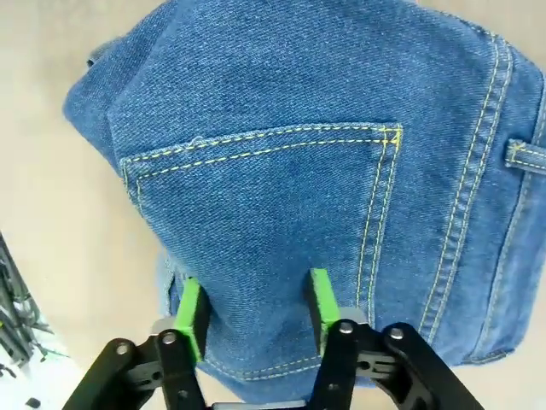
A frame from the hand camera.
**Question:** Which is nearer in depth, point (x=126, y=125) or point (x=116, y=190)?
**Answer:** point (x=126, y=125)

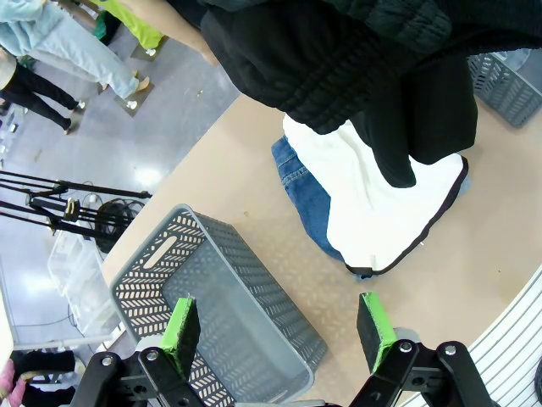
**Question:** Which is nearer in depth, point (x=124, y=330) or point (x=492, y=131)?
**Answer:** point (x=492, y=131)

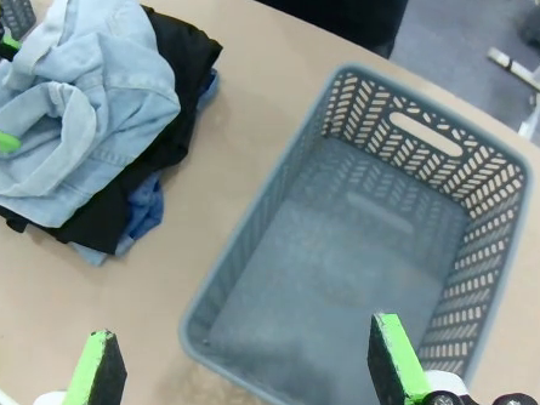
**Question:** Which is nearer in depth, point (x=47, y=223) or point (x=23, y=1)?
**Answer:** point (x=47, y=223)

